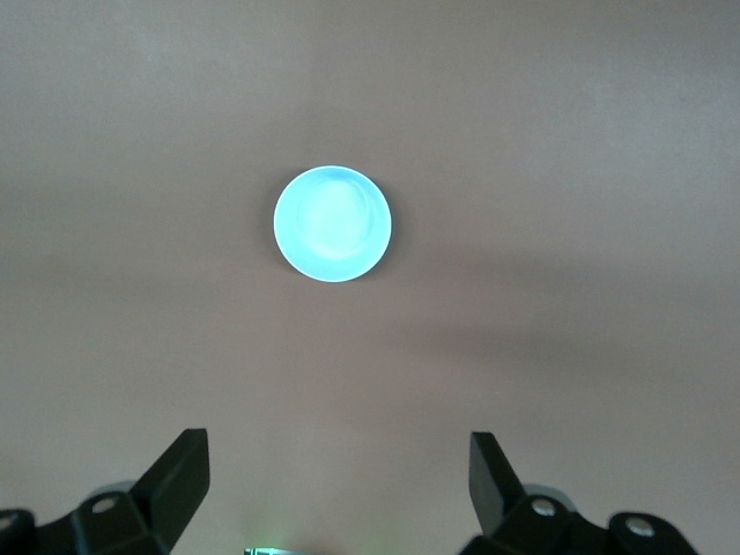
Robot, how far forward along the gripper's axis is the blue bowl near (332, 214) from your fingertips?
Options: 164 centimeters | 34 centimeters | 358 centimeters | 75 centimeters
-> 34 centimeters
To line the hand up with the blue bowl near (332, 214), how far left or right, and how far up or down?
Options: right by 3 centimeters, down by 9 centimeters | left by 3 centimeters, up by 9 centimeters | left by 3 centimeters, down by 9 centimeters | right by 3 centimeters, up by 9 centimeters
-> left by 3 centimeters, up by 9 centimeters
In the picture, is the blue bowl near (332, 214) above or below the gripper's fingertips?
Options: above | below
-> above
